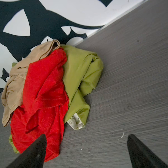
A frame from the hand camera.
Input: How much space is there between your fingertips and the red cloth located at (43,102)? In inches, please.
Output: The gap between the jaw tips and the red cloth located at (43,102) is about 6.8 inches.
